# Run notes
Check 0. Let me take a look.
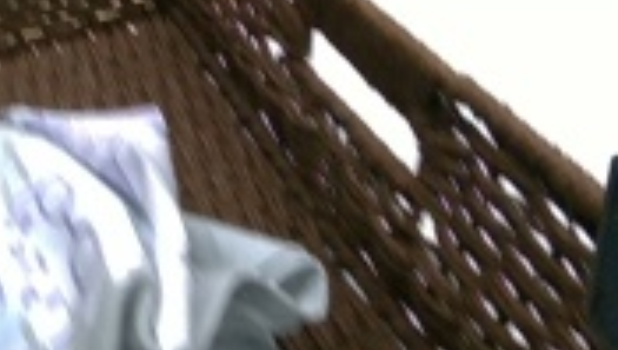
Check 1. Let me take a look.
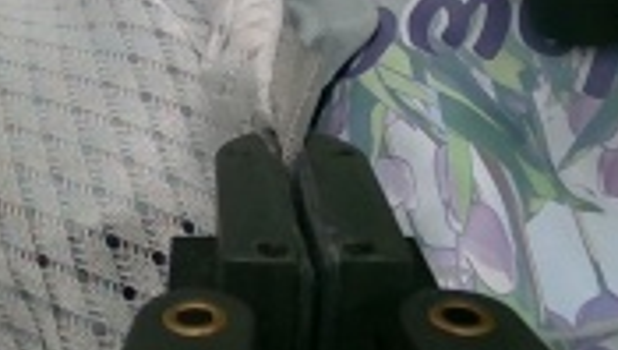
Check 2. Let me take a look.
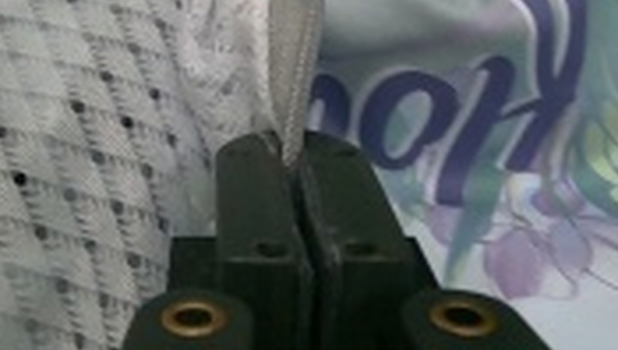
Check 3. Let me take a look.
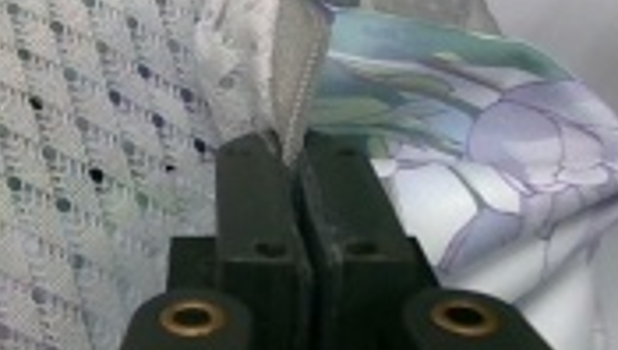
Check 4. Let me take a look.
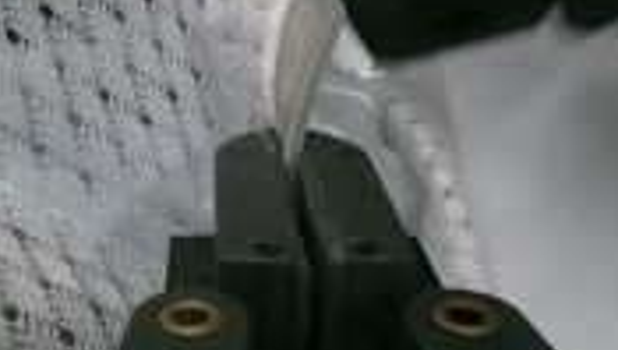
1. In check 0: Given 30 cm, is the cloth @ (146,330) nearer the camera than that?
yep
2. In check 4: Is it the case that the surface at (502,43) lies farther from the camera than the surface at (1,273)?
yep
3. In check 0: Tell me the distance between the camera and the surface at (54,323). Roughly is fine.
20 cm
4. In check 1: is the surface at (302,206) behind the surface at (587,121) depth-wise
nope
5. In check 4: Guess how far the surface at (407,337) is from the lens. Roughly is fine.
7 cm
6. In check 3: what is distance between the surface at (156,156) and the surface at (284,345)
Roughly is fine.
5 cm
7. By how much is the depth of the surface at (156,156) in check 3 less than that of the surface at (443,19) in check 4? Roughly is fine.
3 cm
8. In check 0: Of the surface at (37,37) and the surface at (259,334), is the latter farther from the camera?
nope
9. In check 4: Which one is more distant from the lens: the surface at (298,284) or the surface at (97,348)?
the surface at (97,348)
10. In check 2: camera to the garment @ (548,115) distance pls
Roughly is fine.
14 cm
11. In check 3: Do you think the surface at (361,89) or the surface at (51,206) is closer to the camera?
the surface at (51,206)
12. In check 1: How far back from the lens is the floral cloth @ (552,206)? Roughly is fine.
13 cm
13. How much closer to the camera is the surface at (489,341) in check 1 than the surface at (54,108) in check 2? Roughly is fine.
4 cm
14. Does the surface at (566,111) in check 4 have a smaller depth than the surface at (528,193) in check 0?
yep
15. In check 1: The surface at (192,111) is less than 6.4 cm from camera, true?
nope
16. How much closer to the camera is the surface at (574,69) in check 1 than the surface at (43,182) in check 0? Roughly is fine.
9 cm
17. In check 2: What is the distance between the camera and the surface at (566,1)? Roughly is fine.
14 cm
